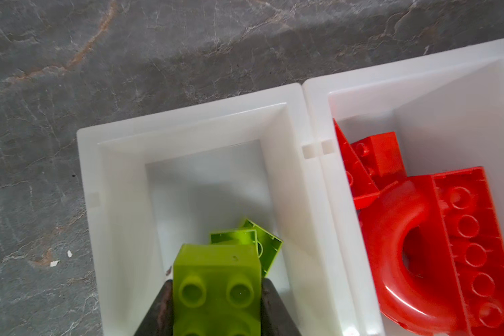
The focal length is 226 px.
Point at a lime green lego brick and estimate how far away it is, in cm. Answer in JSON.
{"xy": [218, 321], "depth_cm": 7.6}
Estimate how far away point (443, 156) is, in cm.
16.7
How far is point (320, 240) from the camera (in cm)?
11.3
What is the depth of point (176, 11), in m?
0.208
